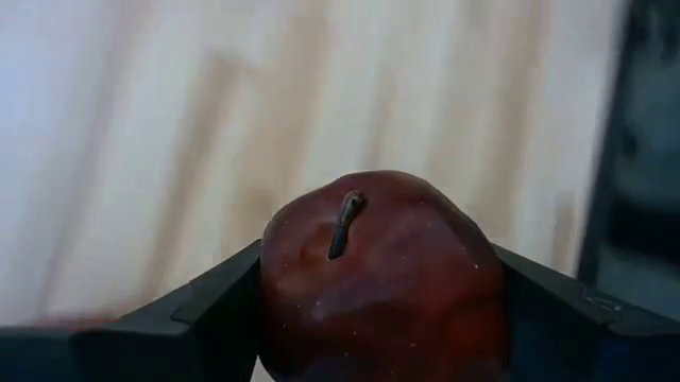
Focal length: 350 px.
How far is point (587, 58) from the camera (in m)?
0.284
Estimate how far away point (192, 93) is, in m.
0.250
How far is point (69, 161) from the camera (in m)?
0.240
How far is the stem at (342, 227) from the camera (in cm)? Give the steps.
Physical size ≈ 1.6 cm
Opposite edges: (329, 258), (358, 192)
Apparent size = √((358 - 329)² + (258 - 192)²) = 72 px
Distance = focal length · physical size / apparent size = 350 · 1.6 / 72 = 7.8 cm
